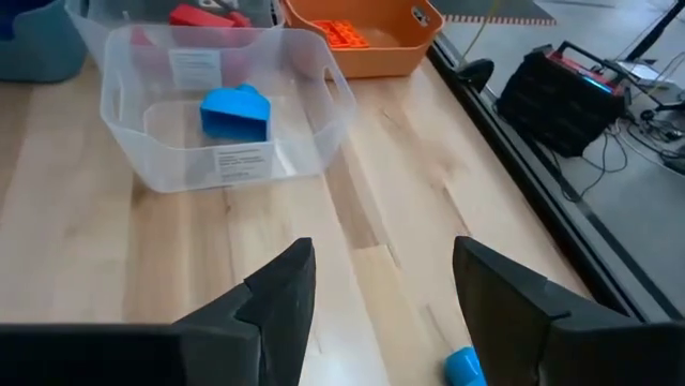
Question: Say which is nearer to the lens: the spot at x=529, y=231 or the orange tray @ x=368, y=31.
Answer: the spot at x=529, y=231

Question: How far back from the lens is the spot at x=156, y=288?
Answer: The spot at x=156, y=288 sits about 25.5 cm away.

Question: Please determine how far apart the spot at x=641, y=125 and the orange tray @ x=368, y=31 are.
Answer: I'd say 272.0 cm.

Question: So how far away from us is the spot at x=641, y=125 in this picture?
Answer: 238.1 cm from the camera.

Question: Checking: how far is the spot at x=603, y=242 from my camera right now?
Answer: 160.2 cm or so.

